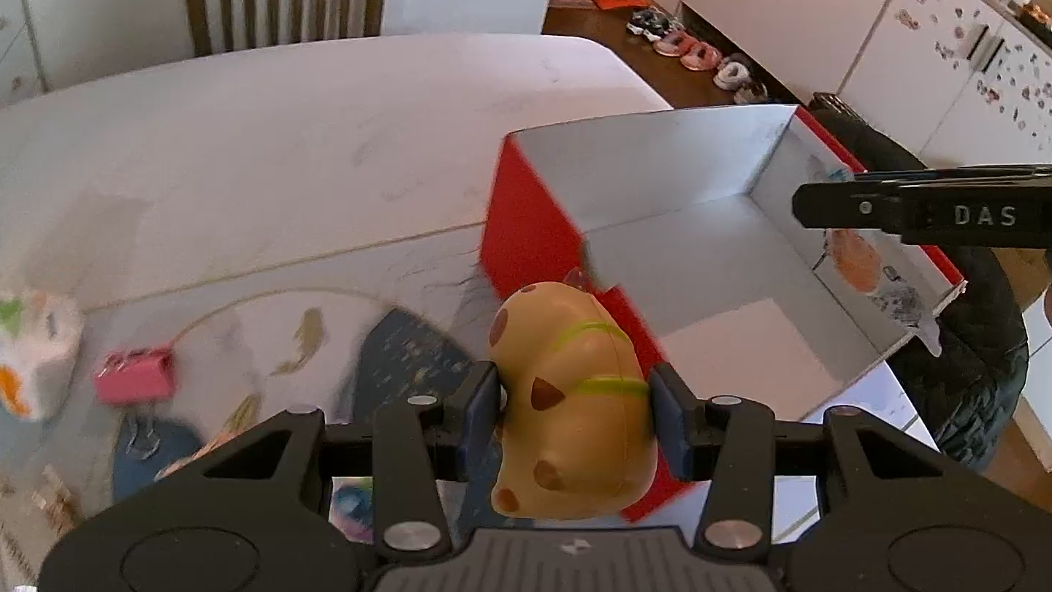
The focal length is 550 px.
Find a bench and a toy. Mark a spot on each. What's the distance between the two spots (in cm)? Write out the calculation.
Bench: pixel (288, 137), depth ≈ 41.8 cm
Toy: pixel (573, 408), depth ≈ 12.0 cm
Difference across the image ≈ 27.5 cm
Depth difference = 41.8 - 12.0 = 29.8 cm
Straight-line distance = sqrt(difference across the image^2 + depth difference^2) = sqrt(27.5^2 + 29.8^2) = 40.5 cm
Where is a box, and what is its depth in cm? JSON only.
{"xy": [536, 225], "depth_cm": 29.9}
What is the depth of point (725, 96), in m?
2.32
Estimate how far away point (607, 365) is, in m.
0.13
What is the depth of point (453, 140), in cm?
46.5
